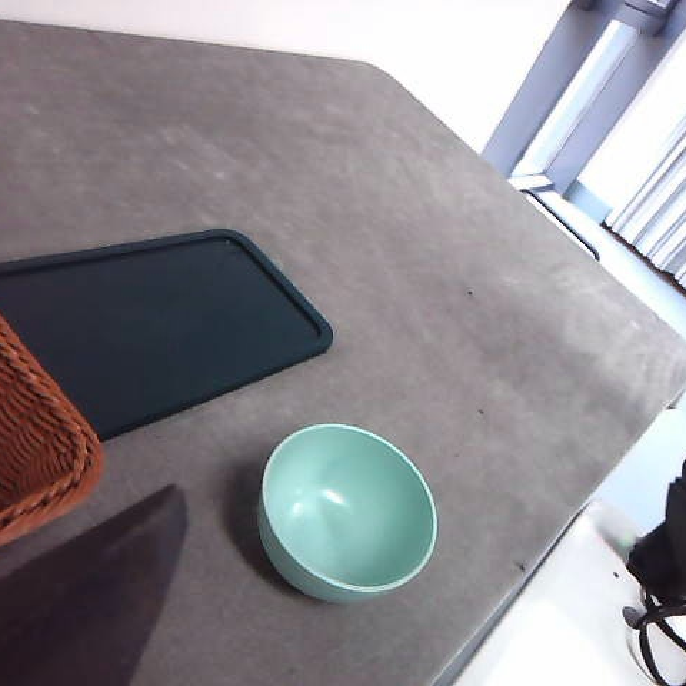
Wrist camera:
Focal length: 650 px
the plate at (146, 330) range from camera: 50cm.
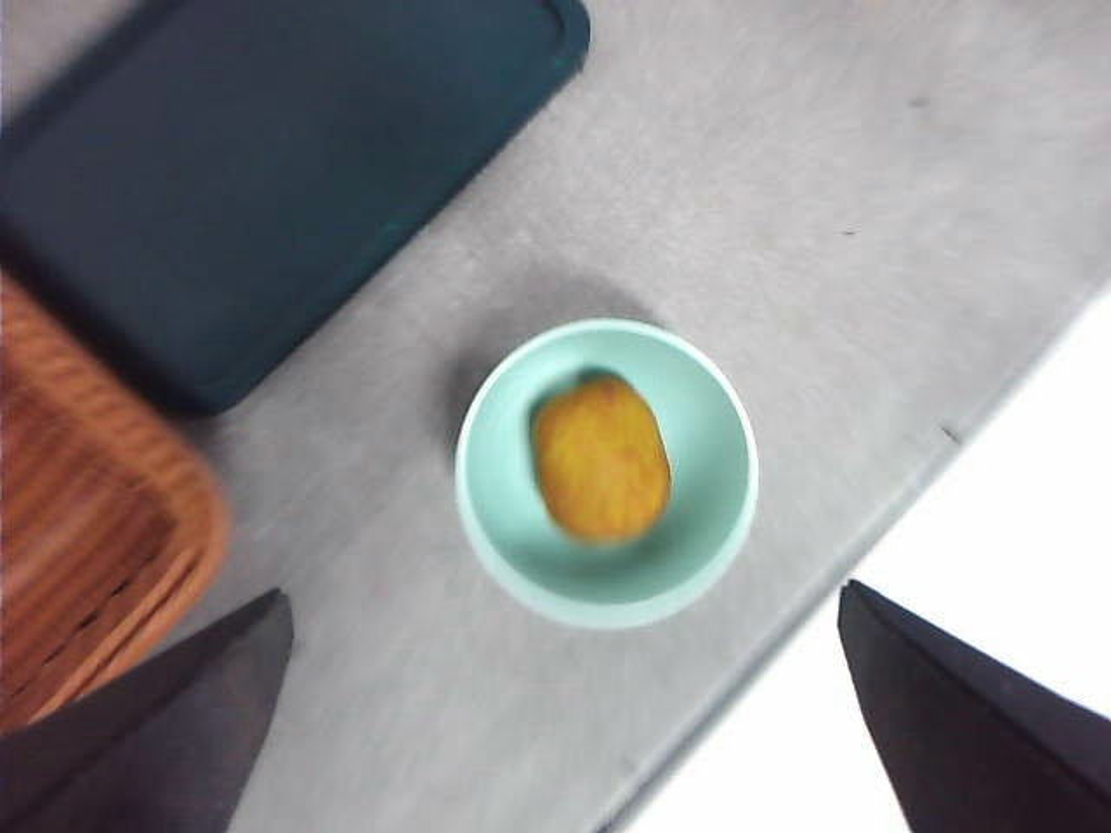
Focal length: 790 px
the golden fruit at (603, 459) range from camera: 32cm.
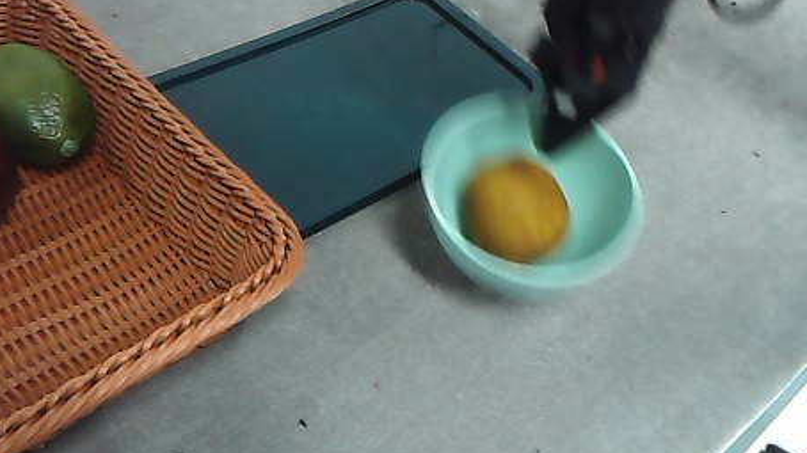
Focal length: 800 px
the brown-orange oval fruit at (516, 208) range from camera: 46cm.
